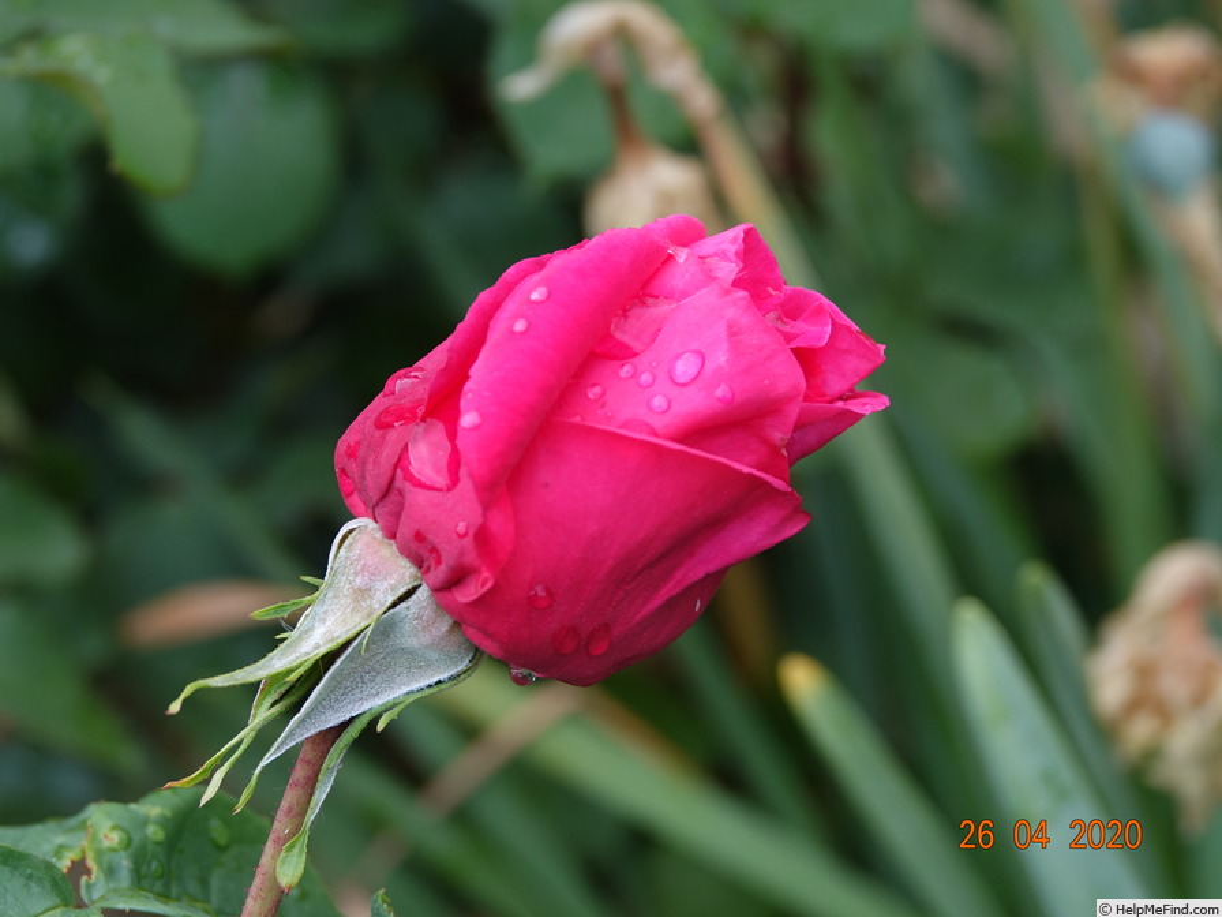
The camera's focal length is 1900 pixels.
Query: Tell me the distance from the camera to the pink rose bud. A rough figure will do. Answer in a sentence.
Result: The image puts the pink rose bud at a depth of 185 mm.
Query: Camera distance of the rose sepal near (355, 680)? A rough figure will do. Answer in a sentence.
Result: Looking through the camera, the rose sepal near (355, 680) is about 189 mm away.
Query: what is distance of the green sepal near (332, 606) to the camera
A rough figure will do. Answer in a sentence.
Result: The camera sees the green sepal near (332, 606) at a depth of 189 mm.
Query: If you stretched a string from the rose petal near (617, 551) straight to the green sepal near (332, 606), how long would it be? A rough figure will do. Answer in a sentence.
Result: The straight-line distance between the rose petal near (617, 551) and the green sepal near (332, 606) is 29 mm.
Query: Length of the straight line joining the rose sepal near (355, 680) and the pink rose bud near (606, 441)? A rough figure will do. Answer in a sentence.
Result: The segment joining the rose sepal near (355, 680) and the pink rose bud near (606, 441) has a length of 35 mm.
Query: What's the depth to the point at (629, 599)? A rough figure will do. Answer in a sentence.
Result: The range from the camera to the point at (629, 599) is 194 mm.
